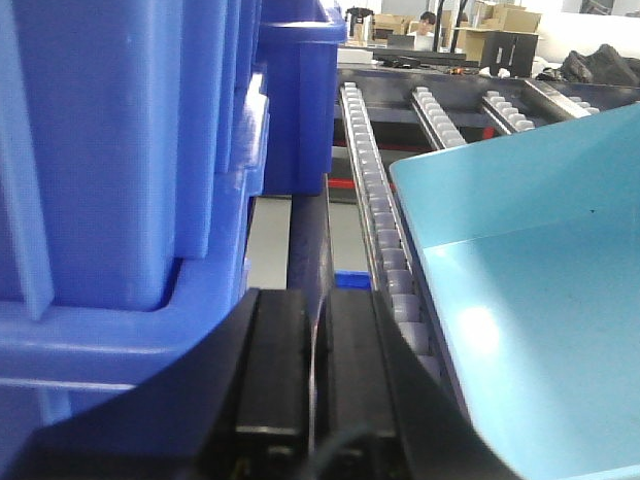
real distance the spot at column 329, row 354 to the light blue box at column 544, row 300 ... 37.9 cm.
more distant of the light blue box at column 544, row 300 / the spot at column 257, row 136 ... The light blue box at column 544, row 300.
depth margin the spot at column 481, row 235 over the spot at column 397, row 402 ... 42.8 cm.
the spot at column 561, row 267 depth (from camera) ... 45.6 cm.
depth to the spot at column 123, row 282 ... 16.9 cm.
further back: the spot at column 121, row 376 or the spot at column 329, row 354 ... The spot at column 121, row 376.
